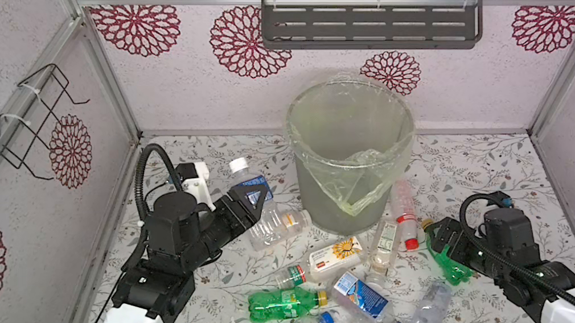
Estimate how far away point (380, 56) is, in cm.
110.4
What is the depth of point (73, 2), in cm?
93.4
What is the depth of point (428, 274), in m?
0.953
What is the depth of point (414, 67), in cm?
112.8
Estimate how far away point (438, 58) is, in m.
1.103
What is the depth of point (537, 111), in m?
1.230
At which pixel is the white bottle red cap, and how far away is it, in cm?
(402, 199), 102.0 cm
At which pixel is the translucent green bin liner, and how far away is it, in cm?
(341, 128), 97.2 cm
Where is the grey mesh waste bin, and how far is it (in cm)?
(350, 149), 80.9 cm
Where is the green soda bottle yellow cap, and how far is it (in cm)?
(292, 302), 85.6 cm
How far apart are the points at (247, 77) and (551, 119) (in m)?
0.863
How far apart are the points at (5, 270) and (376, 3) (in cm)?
91.1
